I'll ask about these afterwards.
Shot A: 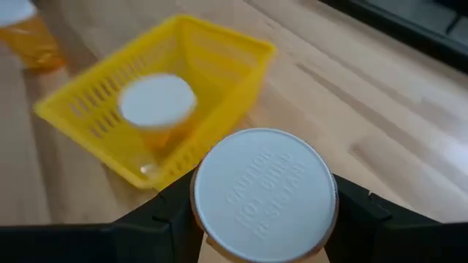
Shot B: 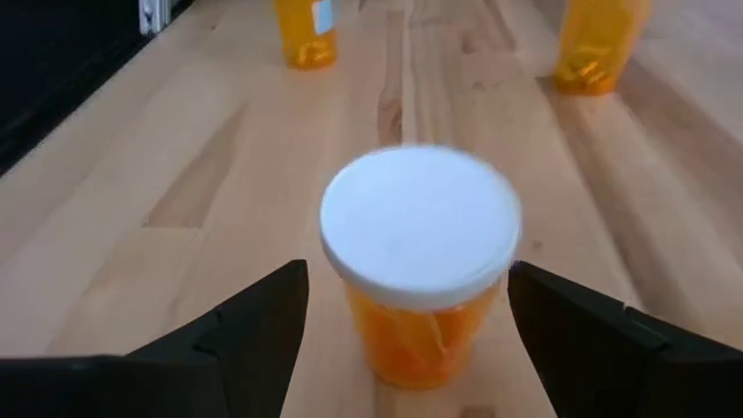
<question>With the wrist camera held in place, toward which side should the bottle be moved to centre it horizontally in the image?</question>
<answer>left</answer>
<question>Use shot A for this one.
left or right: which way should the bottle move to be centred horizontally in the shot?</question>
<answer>right</answer>
